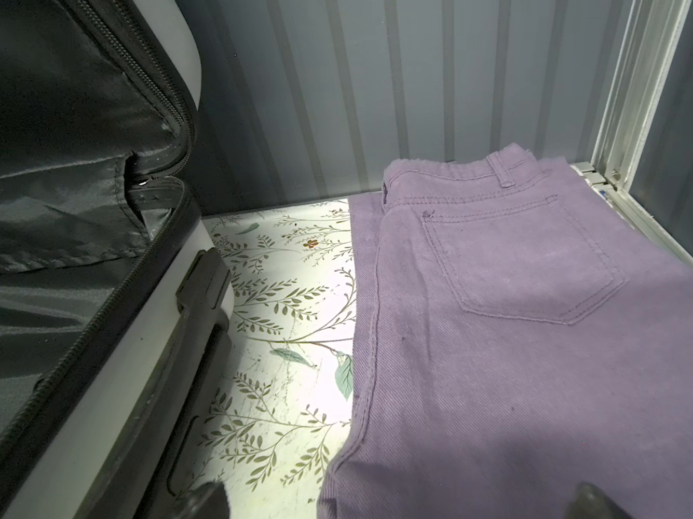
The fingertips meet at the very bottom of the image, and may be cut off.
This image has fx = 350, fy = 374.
How much does the wrist need to advance for the fingertips to be even with the purple garment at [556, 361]?
A: 11.1 centimeters
B: 22.3 centimeters
C: 5.5 centimeters
D: 44.9 centimeters
Answer: A: 11.1 centimeters
The purple garment: left or right of the hand?
A: right
B: left
Answer: A: right
